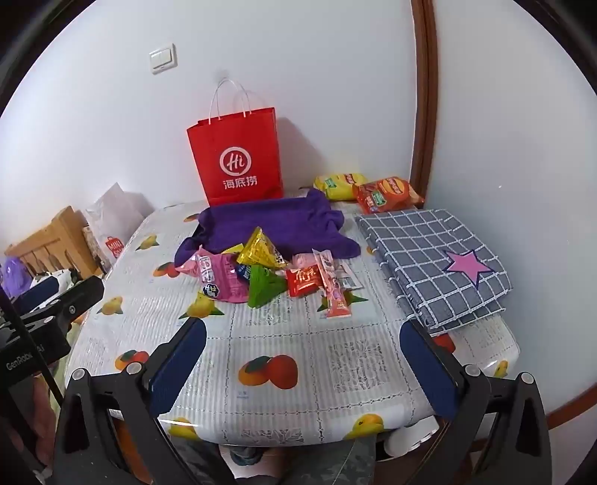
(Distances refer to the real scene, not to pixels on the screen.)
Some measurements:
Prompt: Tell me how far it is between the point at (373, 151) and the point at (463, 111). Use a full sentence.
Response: A string stretched from the point at (373, 151) to the point at (463, 111) would measure 0.344m.

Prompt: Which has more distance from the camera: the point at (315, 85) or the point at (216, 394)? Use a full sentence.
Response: In terms of distance to the camera, between the point at (216, 394) and the point at (315, 85) the larger belongs to the point at (315, 85).

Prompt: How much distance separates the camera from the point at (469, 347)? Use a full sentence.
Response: The estimated depth of the point at (469, 347) from the camera is 0.268m.

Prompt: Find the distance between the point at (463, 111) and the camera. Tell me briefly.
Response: The camera is separated from the point at (463, 111) by 0.424m.

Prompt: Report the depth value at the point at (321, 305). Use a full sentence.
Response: From the viewpoint of this photo, the point at (321, 305) is 0.376m away.

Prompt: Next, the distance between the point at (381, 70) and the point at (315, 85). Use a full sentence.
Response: The distance from the point at (381, 70) to the point at (315, 85) is 0.219m.

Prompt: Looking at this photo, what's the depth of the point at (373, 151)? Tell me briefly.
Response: The point at (373, 151) is at a depth of 0.693m.

